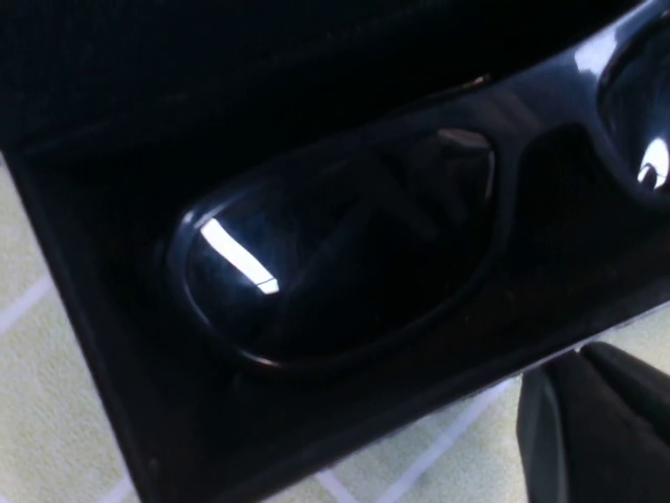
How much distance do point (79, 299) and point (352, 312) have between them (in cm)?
4.1

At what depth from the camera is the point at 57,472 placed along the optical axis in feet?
0.427

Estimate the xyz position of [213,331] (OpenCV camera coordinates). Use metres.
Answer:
(-0.018, 0.011, 0.097)

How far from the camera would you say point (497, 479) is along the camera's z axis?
0.139 m

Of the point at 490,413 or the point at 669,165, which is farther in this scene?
the point at 490,413

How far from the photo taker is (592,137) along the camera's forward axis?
4.18 inches

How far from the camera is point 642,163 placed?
4.17 inches

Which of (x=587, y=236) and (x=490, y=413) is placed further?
(x=490, y=413)

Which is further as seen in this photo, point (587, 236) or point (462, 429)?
point (462, 429)

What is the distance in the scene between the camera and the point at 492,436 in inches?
5.50

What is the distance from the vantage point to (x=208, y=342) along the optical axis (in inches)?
3.82

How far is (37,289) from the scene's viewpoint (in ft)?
0.433

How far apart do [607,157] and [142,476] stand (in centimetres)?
8.8

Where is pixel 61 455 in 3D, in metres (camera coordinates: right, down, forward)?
(-0.055, 0.040, 0.130)

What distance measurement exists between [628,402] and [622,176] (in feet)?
0.126

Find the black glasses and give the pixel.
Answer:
(335, 253)

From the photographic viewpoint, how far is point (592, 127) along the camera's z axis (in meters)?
0.107
